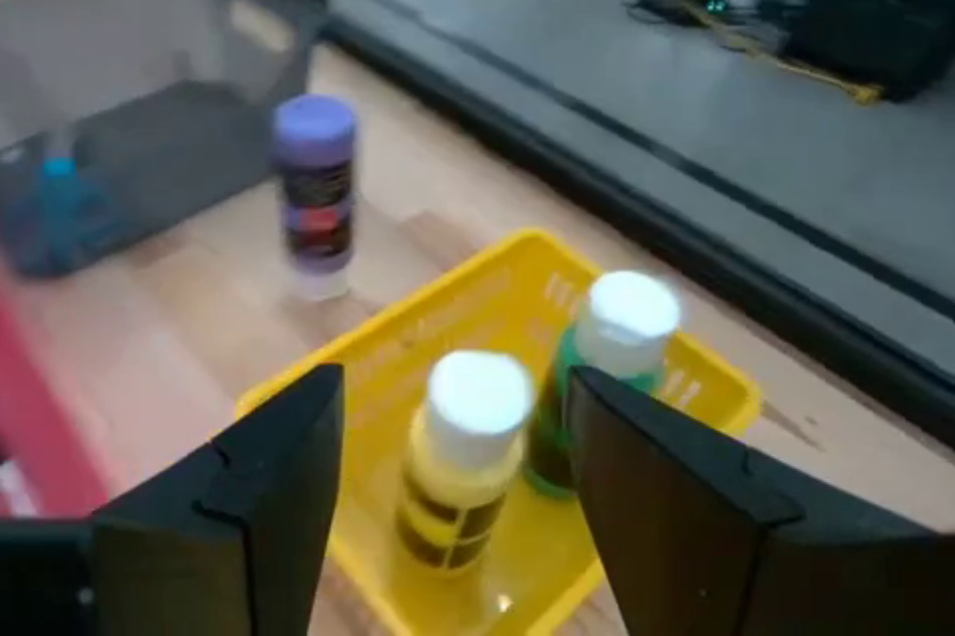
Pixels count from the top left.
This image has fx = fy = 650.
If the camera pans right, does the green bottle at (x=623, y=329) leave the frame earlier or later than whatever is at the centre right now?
Later
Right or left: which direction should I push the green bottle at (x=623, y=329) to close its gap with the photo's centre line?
Left
